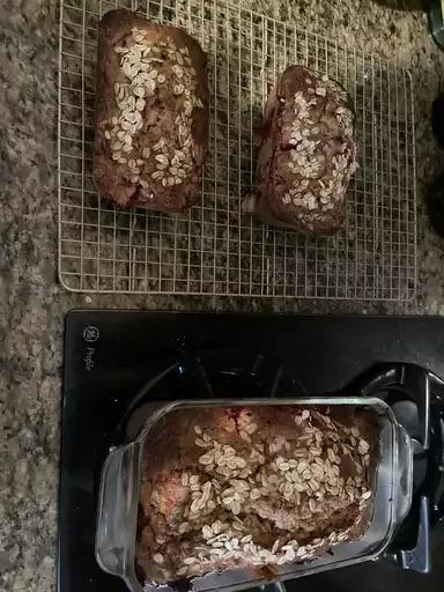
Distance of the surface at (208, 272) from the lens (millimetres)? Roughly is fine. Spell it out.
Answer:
one thousand eighty-four millimetres
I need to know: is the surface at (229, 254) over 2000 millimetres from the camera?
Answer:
no
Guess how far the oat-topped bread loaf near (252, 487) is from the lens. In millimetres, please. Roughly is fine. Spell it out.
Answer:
nine hundred sixty-one millimetres
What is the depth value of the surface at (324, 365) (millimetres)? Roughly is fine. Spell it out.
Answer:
one thousand one hundred fifty millimetres
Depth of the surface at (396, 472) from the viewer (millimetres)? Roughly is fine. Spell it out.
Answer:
one thousand sixty-three millimetres
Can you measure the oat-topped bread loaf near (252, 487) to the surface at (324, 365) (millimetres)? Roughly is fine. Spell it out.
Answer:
two hundred twenty-four millimetres
